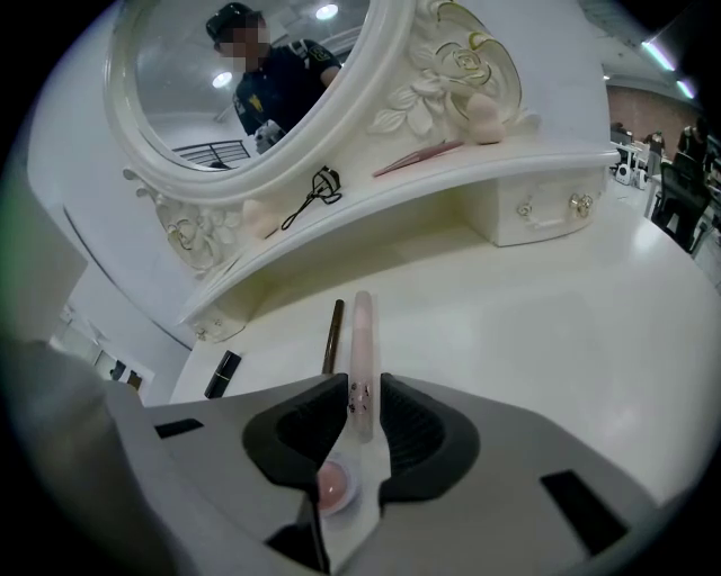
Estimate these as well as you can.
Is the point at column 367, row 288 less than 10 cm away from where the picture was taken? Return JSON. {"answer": false}
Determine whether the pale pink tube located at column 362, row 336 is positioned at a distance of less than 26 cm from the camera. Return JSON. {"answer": true}
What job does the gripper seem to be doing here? It seems to be picking up or placing a cosmetic item on a dressing table.
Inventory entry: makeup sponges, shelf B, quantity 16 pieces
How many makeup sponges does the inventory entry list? 16 pieces
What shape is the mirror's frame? The mirror's frame is rounded, like an oval or circle.
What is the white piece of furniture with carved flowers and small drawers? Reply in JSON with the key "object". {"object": "dressing table"}
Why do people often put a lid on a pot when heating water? A lid keeps the heat in, so the water boils sooner.
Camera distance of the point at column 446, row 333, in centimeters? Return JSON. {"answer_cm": 12.1}
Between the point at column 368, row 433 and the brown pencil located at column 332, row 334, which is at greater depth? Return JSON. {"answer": "brown pencil located at column 332, row 334"}
